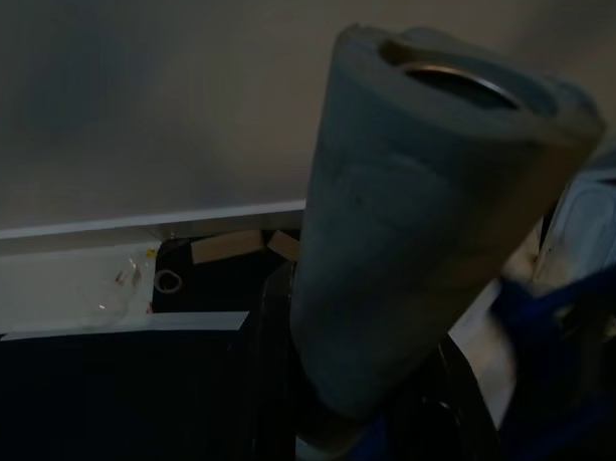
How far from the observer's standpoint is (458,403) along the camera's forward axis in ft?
0.201

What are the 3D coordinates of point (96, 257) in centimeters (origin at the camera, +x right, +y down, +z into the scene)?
(-34.7, 4.5, 66.8)

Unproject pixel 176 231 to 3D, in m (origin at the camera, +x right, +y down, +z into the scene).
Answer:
(-0.208, 0.002, 0.644)

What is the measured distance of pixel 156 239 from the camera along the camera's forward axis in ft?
2.170

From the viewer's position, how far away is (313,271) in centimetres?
5.7

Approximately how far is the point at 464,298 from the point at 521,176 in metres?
0.018

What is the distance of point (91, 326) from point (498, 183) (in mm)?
706

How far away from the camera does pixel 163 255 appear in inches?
25.94

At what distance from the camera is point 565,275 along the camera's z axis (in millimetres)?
574

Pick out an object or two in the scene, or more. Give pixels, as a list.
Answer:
- thick grey cylindrical grip [418, 211]

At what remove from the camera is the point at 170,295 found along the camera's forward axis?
63.8 cm

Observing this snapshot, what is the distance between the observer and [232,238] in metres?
0.653

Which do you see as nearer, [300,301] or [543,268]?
[300,301]

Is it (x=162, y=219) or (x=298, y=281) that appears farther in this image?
(x=162, y=219)

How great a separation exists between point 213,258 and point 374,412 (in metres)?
0.601

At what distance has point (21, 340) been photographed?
0.640 meters

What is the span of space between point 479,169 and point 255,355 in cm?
4.3

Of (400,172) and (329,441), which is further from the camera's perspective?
(329,441)
